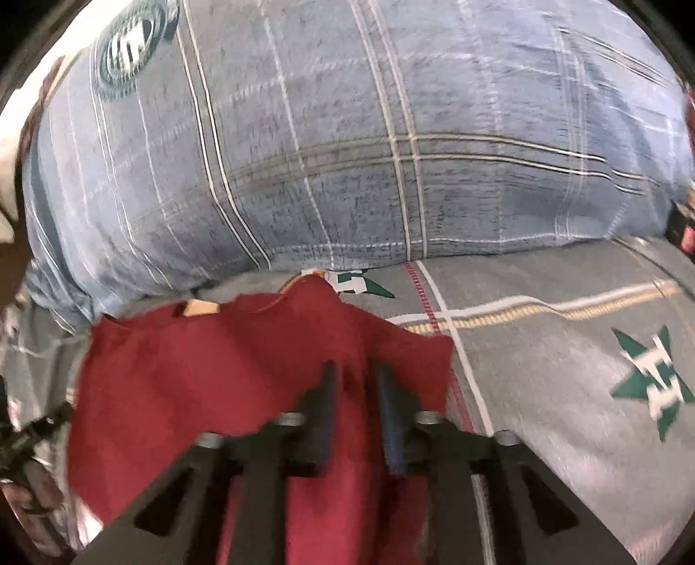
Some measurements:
How far from the camera would you say the red garment at pixel x=243, y=370 is, in millimeters? Answer in JSON. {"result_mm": 146}
Looking at this photo, is the point at x=184, y=262 or the point at x=458, y=260 farther from where the picture was taken? Answer in JSON. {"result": "point at x=184, y=262"}
Camera-to-point at x=337, y=156 range, in millimeters? Answer in JSON. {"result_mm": 181}
distance camera the point at x=285, y=485
(in millimeters) Answer in JSON. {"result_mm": 51}
What distance is there between the red garment at pixel x=243, y=370 and the point at x=285, y=485, in millimeters? Answer in JSON. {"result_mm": 106}
For the point at x=506, y=189 and the point at x=398, y=457, how much farther from the camera is the first, in millimeters? Answer in JSON. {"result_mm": 106}
I need to know if the point at x=147, y=272 is closer than 160 mm to the camera. Answer in JSON. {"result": false}
